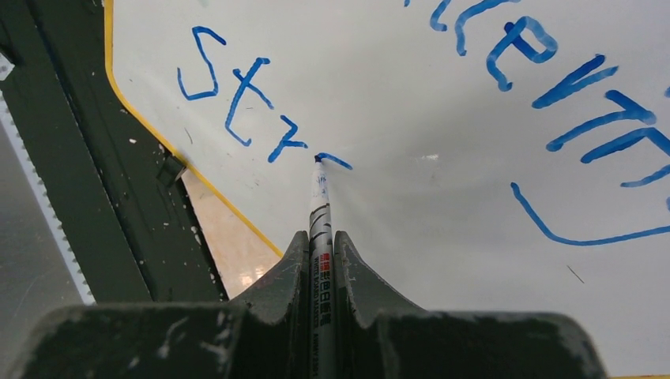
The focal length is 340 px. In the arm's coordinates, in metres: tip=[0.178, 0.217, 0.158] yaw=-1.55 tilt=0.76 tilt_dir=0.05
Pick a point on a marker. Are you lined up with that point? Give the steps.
Marker: at (324, 328)
Going straight down, the gripper lands at: (330, 214)
Gap right in the picture: about 0.002 m
Gap up in the picture: about -0.009 m
Picture right, in the arm's axes = (cos(yaw), sin(yaw)) = (cos(-1.55), sin(-1.55)) = (0.021, -1.000)
Picture up, in the arm's axes = (-sin(yaw), cos(yaw)) = (1.000, 0.021)
Move = gap right * picture right + gap up * picture up = 0.002 * (0.021, -1.000) + (-0.009) * (1.000, 0.021) = (-0.009, -0.002) m
Target = tip + move = (0.178, 0.217) + (-0.009, -0.002) = (0.169, 0.215) m
Distance to move = sqrt((-0.009)^2 + (-0.002)^2) = 0.009 m
Lined up (within 0.02 m)? 0.009 < 0.02, so yes
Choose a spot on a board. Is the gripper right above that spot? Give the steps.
Board: at (487, 104)
Going straight down, the gripper lands at: (330, 214)
Gap right in the picture: about 0.061 m
Gap up in the picture: about 0.056 m
Picture right, in the arm's axes = (cos(yaw), sin(yaw)) = (cos(-1.55), sin(-1.55)) = (0.021, -1.000)
Picture up, in the arm's axes = (-sin(yaw), cos(yaw)) = (1.000, 0.021)
Move = gap right * picture right + gap up * picture up = 0.061 * (0.021, -1.000) + 0.056 * (1.000, 0.021) = (0.057, -0.060) m
Target = tip + move = (0.178, 0.217) + (0.057, -0.060) = (0.235, 0.157) m
Distance to move = sqrt(0.057^2 + (-0.060)^2) = 0.083 m
Lined up (within 0.02 m)? 0.083 >= 0.02, so no
